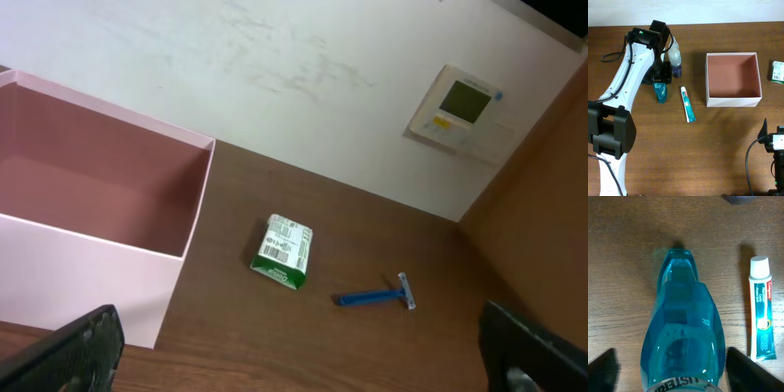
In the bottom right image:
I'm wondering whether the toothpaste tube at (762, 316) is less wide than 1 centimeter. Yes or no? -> no
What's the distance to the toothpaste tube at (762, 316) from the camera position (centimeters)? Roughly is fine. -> 19 centimeters
